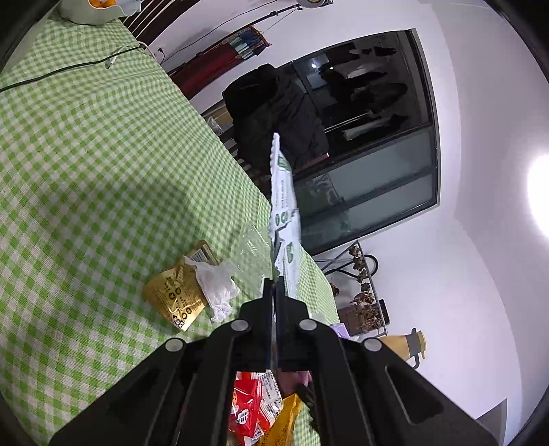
Q: what depth is the spot at <355, 317> at
1. 390 centimeters
2. 217 centimeters
A: 2
Q: Kindly provide the distance between the spot at <220, 57> and the spot at <162, 221>.
1. 263 centimeters
2. 534 centimeters
3. 64 centimeters
4. 130 centimeters
A: 4
Q: Would you say the spot at <373, 72> or the spot at <162, 221> is farther from the camera?
1. the spot at <373, 72>
2. the spot at <162, 221>
A: 1
Q: For this image, determine the depth of the spot at <320, 199>.
1. 120 centimeters
2. 442 centimeters
3. 231 centimeters
A: 3
Q: How far away from the viewer does the spot at <261, 319> sit?
1. 9 centimeters
2. 3 centimeters
3. 5 centimeters
4. 1 centimeter
A: 1
Q: Is the spot at <220, 57> more distant from the camera than 200 centimeters?
1. No
2. Yes
A: 1
Q: What's the depth to the spot at <394, 79>?
1. 186 centimeters
2. 63 centimeters
3. 321 centimeters
4. 108 centimeters
A: 1
Q: How far from the spot at <355, 317> is the spot at <373, 72>?
1. 313 centimeters
2. 1349 centimeters
3. 649 centimeters
4. 150 centimeters
A: 1
